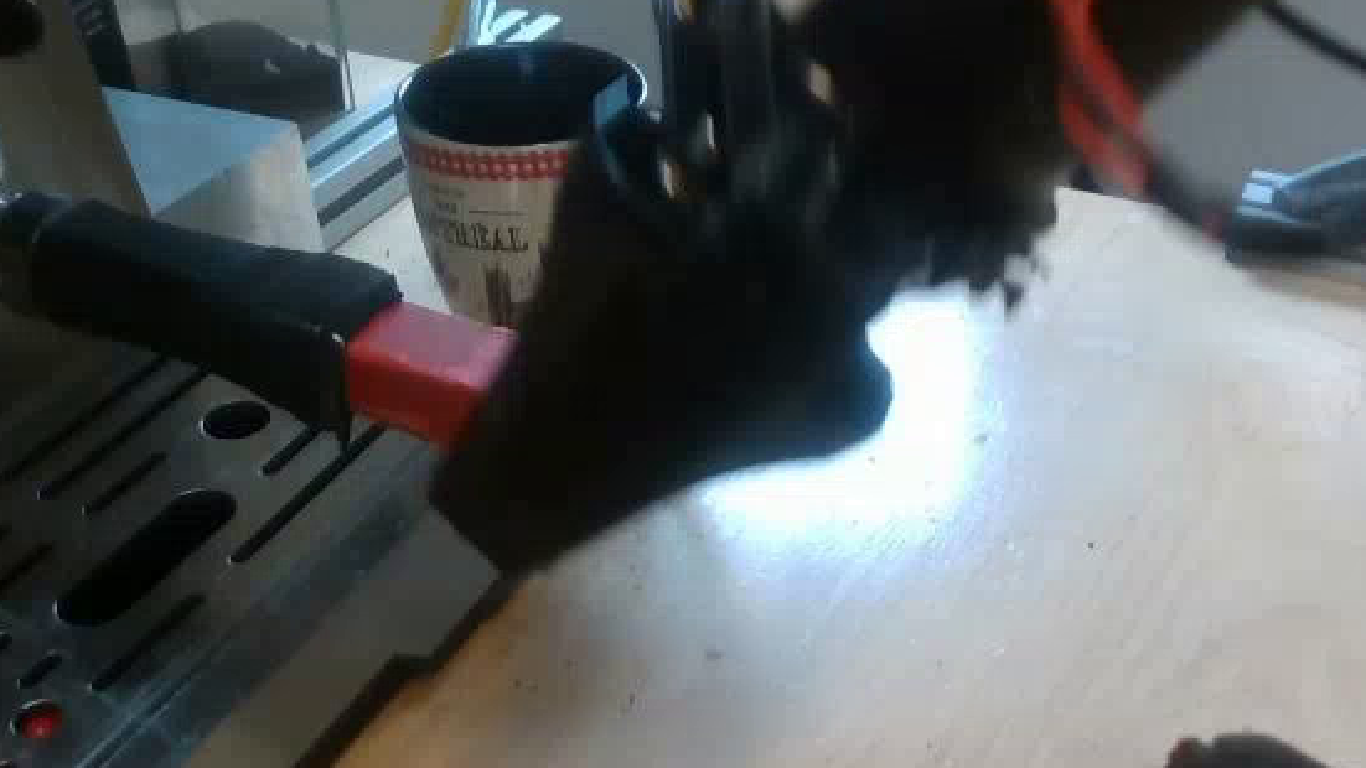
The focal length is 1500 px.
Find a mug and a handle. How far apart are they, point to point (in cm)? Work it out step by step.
Mug: pixel (516, 179), depth ≈ 45.3 cm
Handle: pixel (187, 283), depth ≈ 28.6 cm
Gap in the image plane ≈ 7.8 cm
Depth gap = 45.3 - 28.6 = 16.7 cm
Distance = sqrt(gap in the image plane^2 + depth gap^2) = sqrt(7.8^2 + 16.7^2) = 18.4 cm
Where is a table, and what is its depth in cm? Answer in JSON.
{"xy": [980, 699], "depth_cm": 40.3}
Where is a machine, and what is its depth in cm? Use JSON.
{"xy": [63, 6], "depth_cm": 41.1}
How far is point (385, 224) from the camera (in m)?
0.624
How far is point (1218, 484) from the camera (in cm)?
47.2
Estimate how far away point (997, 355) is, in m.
0.534
